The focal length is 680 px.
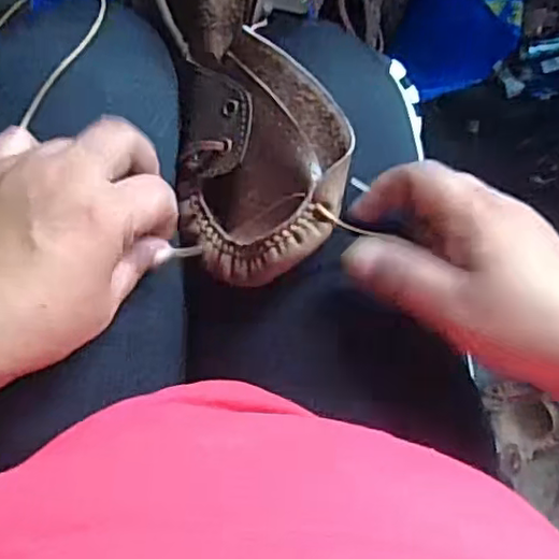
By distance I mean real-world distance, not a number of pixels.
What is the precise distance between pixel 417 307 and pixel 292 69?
13.4cm

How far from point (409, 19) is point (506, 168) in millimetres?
252

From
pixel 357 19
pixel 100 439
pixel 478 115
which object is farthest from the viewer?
pixel 478 115

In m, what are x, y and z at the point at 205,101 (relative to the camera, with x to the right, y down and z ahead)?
(-0.039, -0.094, 0.358)

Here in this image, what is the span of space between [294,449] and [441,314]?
0.09 m

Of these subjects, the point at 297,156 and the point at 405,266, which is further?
the point at 297,156

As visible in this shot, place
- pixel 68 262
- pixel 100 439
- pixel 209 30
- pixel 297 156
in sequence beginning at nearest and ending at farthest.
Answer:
pixel 68 262 → pixel 100 439 → pixel 297 156 → pixel 209 30

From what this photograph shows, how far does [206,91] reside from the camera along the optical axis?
35.8 cm

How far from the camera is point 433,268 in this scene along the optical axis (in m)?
0.30

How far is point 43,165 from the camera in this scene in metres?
0.27

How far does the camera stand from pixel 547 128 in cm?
81.2

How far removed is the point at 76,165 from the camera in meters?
0.27

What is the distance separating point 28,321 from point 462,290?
176mm

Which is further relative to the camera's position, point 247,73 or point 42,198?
point 247,73

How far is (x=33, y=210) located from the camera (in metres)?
0.26

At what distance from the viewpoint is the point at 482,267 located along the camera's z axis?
29.0 centimetres

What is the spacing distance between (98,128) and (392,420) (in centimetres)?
20.6

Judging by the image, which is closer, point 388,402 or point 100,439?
point 100,439

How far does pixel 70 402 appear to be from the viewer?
0.31 meters

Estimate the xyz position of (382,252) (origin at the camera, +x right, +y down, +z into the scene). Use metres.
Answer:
(0.046, -0.012, 0.313)

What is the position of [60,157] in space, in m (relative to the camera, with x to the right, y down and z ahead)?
(-0.089, -0.050, 0.270)

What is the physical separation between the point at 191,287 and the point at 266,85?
0.373 ft

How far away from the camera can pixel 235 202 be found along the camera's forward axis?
35.3 centimetres
